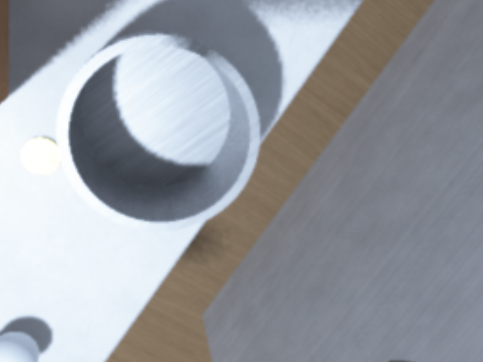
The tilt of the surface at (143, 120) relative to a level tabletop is 0 deg.
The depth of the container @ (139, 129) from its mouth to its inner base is 2 in.
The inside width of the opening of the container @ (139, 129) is 3 in.
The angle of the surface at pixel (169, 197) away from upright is 3 deg.
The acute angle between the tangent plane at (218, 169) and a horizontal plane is 87 deg.
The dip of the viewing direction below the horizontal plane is 69 deg.
